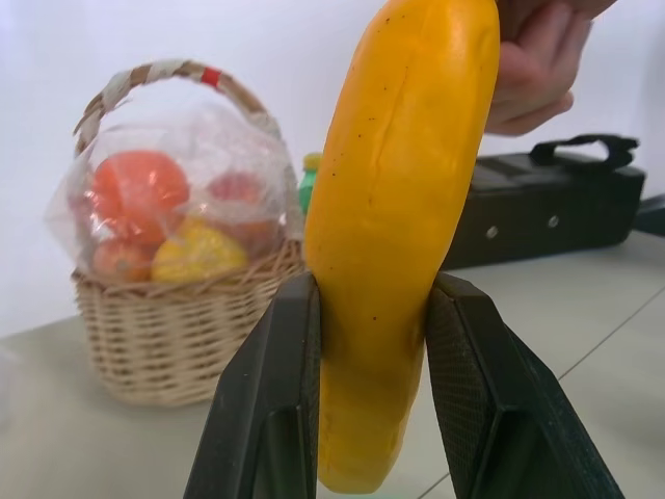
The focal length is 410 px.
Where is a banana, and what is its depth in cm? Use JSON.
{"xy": [400, 208], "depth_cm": 8.1}
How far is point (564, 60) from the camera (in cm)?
16.3
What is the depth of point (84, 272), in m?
0.317
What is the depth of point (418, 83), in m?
0.081
